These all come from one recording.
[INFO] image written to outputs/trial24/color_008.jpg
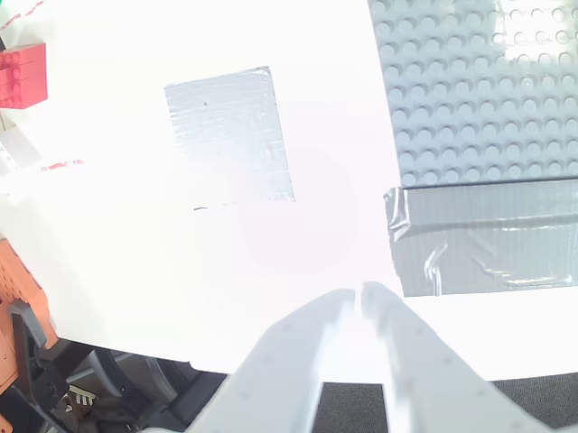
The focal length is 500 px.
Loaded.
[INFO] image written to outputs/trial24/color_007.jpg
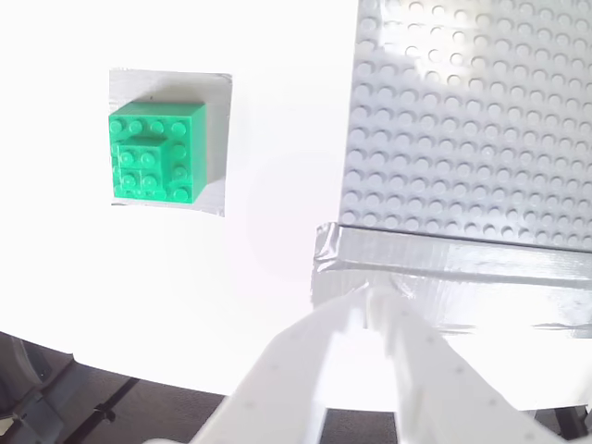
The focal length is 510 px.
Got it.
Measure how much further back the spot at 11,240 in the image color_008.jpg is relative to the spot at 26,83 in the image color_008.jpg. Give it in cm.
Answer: around 8.4 cm
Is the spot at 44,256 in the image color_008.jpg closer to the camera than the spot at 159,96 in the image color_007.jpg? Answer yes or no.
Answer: no
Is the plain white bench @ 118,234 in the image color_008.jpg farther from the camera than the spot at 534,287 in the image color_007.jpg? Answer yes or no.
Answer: yes
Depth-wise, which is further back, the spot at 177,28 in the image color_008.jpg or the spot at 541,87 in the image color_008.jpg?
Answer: the spot at 177,28 in the image color_008.jpg
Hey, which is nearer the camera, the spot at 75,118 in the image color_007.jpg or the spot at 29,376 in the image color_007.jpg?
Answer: the spot at 75,118 in the image color_007.jpg
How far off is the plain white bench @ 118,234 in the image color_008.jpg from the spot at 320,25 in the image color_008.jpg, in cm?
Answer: around 15.5 cm
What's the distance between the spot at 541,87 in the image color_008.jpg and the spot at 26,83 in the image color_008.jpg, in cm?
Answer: around 23.7 cm
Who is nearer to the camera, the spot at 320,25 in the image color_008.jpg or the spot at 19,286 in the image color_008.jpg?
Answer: the spot at 320,25 in the image color_008.jpg
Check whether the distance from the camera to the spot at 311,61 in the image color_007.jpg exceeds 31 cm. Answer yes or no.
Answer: no
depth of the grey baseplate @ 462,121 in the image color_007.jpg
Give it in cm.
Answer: around 17.7 cm
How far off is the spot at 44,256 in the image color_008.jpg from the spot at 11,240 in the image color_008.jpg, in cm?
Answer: around 4.2 cm
